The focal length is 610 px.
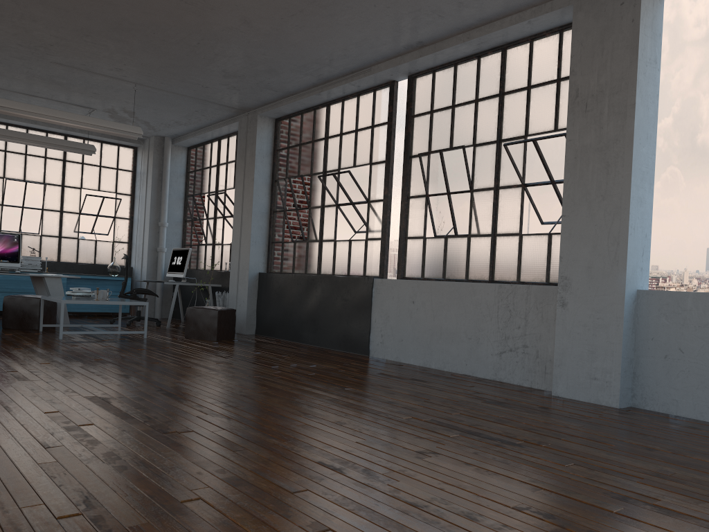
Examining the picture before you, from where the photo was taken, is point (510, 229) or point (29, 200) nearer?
point (510, 229)

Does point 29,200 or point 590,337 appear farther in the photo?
point 29,200

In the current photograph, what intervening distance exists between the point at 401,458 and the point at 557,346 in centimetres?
252

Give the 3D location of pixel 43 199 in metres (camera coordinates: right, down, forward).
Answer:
(-5.35, -1.45, 10.57)

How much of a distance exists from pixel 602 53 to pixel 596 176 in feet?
3.12

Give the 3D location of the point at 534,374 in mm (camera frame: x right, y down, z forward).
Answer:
(1553, 788, 5303)

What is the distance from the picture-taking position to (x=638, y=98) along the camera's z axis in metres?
4.56

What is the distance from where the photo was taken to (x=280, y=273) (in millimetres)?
8709

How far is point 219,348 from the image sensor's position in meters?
6.97

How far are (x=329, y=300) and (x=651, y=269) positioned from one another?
93.9 feet

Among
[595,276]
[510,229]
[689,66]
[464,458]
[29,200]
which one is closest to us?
[464,458]

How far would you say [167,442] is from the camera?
2.93 meters

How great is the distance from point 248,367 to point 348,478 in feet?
10.4

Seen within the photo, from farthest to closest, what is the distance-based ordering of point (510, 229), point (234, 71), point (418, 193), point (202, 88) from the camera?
point (202, 88)
point (234, 71)
point (418, 193)
point (510, 229)

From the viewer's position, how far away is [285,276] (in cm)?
838

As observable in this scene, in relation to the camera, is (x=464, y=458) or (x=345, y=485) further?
(x=464, y=458)

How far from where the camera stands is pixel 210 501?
7.17 ft

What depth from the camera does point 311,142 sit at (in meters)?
8.29

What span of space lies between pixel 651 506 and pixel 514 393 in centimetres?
256

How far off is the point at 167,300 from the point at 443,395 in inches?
305

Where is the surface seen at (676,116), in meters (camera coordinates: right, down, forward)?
(16.23, -8.39, 30.98)

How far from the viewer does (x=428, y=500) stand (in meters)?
2.33

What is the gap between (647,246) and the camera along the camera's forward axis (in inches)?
186
